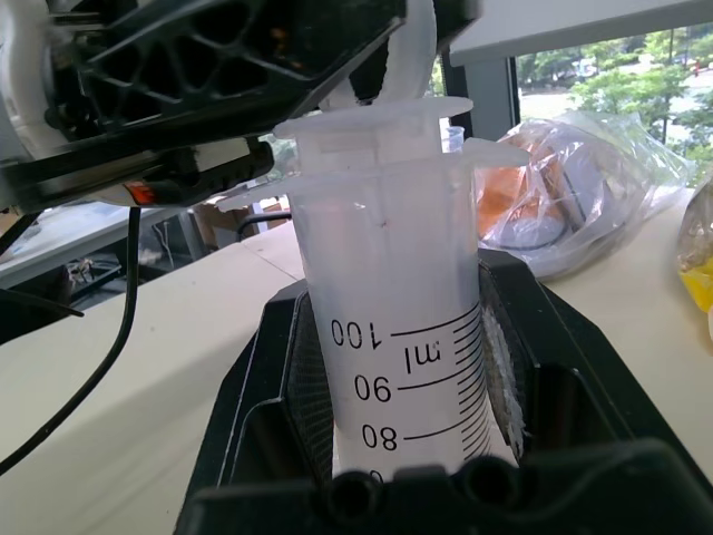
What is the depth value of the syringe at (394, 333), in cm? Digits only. 7.4
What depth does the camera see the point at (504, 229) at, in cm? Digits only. 37.3
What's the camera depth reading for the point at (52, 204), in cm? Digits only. 9.1
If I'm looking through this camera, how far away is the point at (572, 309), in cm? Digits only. 6.8
